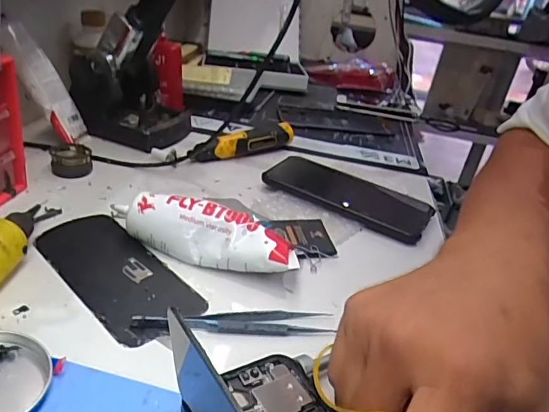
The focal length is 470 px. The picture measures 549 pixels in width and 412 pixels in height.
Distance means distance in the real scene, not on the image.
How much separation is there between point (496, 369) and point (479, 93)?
1.588 m

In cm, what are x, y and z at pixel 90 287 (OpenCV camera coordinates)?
(-12.6, 5.6, 31.6)

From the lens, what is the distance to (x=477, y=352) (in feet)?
0.646

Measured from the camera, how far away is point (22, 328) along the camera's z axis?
28.4cm

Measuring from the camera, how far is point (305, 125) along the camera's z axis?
0.686 metres

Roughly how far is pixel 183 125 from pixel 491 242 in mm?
417

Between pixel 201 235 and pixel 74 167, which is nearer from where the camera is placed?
pixel 201 235

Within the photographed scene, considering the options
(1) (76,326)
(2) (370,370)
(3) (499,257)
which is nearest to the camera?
(2) (370,370)

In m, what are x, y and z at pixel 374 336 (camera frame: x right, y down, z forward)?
(0.045, 0.059, 0.216)

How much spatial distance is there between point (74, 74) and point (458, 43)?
1.549 metres

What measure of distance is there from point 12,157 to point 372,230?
1.094 ft

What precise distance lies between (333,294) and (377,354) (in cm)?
15.1

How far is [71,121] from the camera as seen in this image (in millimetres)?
504

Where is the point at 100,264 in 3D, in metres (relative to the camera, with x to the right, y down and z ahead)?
(-0.128, 0.043, 0.339)

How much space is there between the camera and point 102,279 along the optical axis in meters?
0.327

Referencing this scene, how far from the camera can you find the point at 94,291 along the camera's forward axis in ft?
1.031

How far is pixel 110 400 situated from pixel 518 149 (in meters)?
0.348

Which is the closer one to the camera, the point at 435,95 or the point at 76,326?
the point at 76,326

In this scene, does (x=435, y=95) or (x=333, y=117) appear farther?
(x=435, y=95)

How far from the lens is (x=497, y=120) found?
1581 millimetres

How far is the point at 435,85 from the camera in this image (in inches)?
65.04

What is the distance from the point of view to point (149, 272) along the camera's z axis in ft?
1.131

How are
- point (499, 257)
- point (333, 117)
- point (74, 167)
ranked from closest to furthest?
1. point (499, 257)
2. point (74, 167)
3. point (333, 117)
